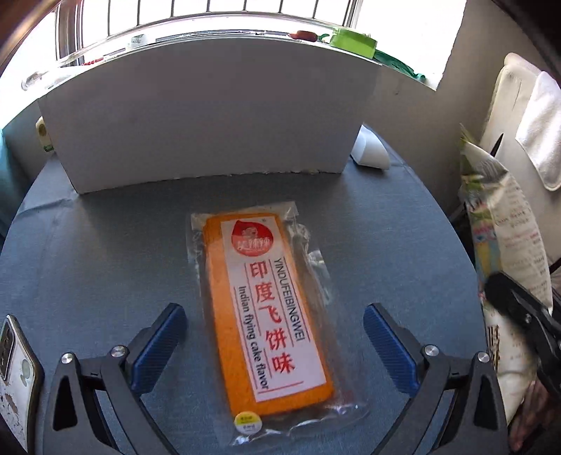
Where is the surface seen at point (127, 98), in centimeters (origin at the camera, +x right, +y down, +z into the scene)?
(-10.4, -10.1, 9.8)

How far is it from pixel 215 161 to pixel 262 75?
8.3 cm

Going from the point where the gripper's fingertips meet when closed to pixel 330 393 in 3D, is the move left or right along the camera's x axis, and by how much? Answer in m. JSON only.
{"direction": "right", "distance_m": 0.028}

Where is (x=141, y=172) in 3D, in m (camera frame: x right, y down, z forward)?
(-0.120, -0.063, 0.156)

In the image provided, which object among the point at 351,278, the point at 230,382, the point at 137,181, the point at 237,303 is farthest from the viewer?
the point at 137,181

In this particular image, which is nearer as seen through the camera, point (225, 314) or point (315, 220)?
point (225, 314)

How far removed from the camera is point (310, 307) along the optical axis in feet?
0.42

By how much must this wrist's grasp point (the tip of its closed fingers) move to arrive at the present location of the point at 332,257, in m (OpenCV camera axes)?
(0.040, -0.024, 0.019)

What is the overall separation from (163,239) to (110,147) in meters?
0.10

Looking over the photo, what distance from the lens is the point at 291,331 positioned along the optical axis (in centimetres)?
10.5

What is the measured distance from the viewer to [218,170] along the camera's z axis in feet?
0.58

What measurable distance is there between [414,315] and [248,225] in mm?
139

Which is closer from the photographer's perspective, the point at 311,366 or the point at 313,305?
the point at 311,366

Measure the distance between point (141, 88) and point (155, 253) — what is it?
11.9 cm

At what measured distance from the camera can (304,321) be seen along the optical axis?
108 millimetres

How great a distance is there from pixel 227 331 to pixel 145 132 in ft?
0.50

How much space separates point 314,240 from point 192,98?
13.6cm

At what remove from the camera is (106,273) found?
116 mm

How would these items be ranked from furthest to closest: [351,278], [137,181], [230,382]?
[137,181] > [351,278] > [230,382]

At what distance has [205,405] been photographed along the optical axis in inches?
3.42

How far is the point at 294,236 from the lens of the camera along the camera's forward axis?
0.506 ft

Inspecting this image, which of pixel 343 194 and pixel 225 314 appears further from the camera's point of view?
pixel 343 194

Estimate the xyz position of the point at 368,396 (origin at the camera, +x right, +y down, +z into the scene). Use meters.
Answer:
(0.056, 0.094, 0.098)

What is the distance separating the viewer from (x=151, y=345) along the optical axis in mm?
70

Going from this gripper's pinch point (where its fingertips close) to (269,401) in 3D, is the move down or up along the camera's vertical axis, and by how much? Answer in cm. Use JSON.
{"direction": "down", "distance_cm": 4.2}

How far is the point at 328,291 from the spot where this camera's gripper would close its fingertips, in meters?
0.03

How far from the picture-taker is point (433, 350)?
0.206 feet
